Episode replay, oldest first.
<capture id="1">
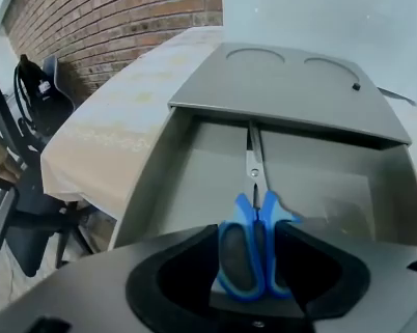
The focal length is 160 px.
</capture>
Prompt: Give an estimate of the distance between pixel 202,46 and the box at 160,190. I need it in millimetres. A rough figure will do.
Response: roughly 400mm

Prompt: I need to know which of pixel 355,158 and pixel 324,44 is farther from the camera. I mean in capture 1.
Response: pixel 324,44

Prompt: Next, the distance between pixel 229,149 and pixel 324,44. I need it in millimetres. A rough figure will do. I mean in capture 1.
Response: roughly 245mm

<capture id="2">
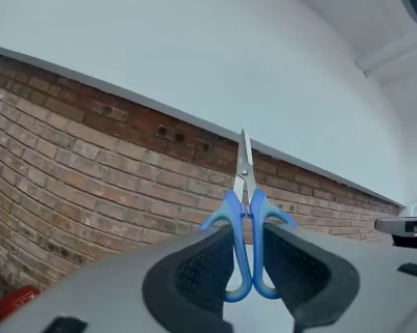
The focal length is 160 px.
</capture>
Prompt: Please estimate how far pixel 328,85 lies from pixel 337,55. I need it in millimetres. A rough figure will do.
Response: roughly 610mm

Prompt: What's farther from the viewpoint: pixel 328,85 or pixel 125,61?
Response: pixel 328,85

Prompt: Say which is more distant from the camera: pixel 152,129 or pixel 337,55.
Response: pixel 337,55

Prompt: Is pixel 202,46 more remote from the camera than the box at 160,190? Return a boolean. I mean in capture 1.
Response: true

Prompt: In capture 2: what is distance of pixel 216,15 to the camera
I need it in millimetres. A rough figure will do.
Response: roughly 621mm

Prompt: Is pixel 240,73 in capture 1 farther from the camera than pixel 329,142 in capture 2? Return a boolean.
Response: false

